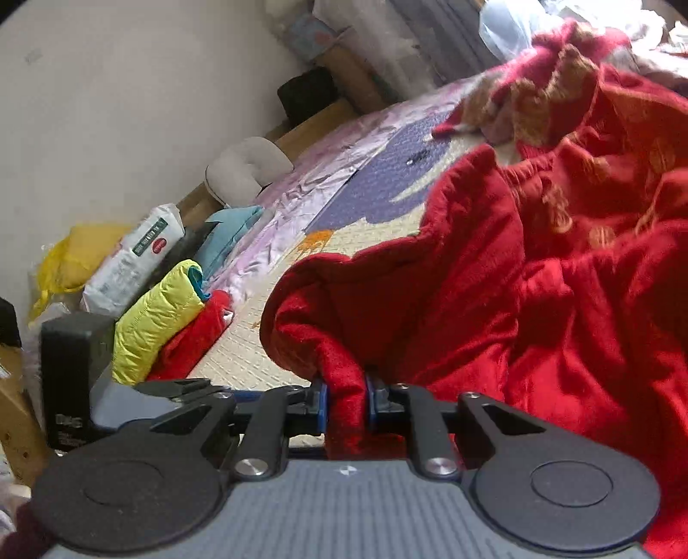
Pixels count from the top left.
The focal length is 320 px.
Operator: How far is the point at (290,117) beyond the point at (152,156) as seen from the camera, in m? Roughly is fine.
Robot: 0.4 m
Operator: How far is the point at (168,142) beyond the point at (537,105) as seen from the camera, in m? Roughly is fine.
Robot: 0.9 m
Operator: How far is the point at (206,110) beyond the point at (250,225) as seen from the camera, in m? Roughly is fine.
Robot: 0.4 m
Operator: How far does the point at (250,225) sit from the point at (206,110), in m? Roughly is fine.
Robot: 0.9 m
Operator: How far is the point at (410,90) from me, looking through this camera, in m? Roughly is fine.
Robot: 1.4 m
